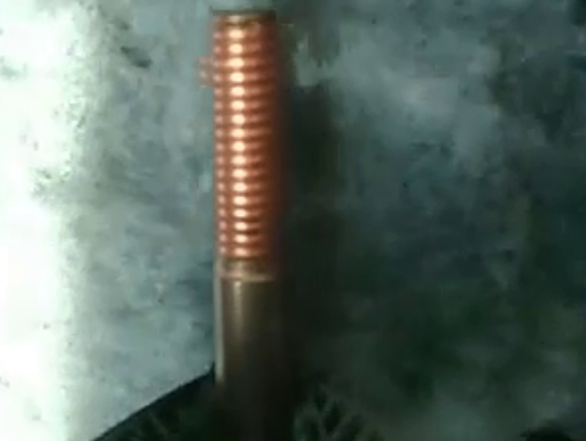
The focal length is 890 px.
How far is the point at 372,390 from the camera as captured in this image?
0.435 feet

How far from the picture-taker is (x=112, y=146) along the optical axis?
0.378ft

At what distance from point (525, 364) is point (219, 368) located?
47 mm

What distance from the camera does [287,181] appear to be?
0.388 ft

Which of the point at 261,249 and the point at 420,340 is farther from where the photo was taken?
the point at 420,340

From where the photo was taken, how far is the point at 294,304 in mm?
126

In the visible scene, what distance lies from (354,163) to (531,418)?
0.050 m

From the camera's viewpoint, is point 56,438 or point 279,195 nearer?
point 279,195

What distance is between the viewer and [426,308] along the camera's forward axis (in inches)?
5.01

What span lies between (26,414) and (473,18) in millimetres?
84

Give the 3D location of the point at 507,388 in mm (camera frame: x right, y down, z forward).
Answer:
(32, 25, 133)

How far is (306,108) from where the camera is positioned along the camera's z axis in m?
0.114

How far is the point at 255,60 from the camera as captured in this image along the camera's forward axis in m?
0.098

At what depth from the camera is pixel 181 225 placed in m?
0.120

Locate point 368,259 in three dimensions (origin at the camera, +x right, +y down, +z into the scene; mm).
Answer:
(10, 5, 124)

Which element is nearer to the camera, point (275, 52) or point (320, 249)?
point (275, 52)

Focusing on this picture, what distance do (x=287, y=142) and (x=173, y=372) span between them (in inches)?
1.52

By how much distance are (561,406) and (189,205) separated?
0.064 m

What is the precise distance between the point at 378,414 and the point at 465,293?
0.023 meters

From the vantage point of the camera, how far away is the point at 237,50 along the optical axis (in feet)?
0.319

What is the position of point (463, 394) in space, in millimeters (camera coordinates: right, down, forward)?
(25, 26, 133)
